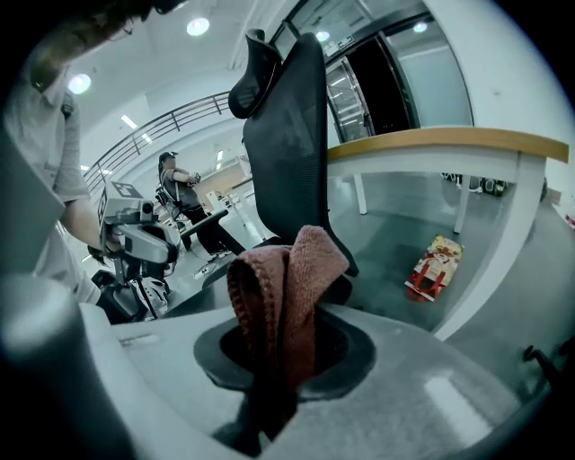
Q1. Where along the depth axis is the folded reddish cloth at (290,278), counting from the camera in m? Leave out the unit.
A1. 0.084

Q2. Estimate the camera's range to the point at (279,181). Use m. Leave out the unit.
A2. 0.372

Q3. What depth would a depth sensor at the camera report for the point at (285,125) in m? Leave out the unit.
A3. 0.262

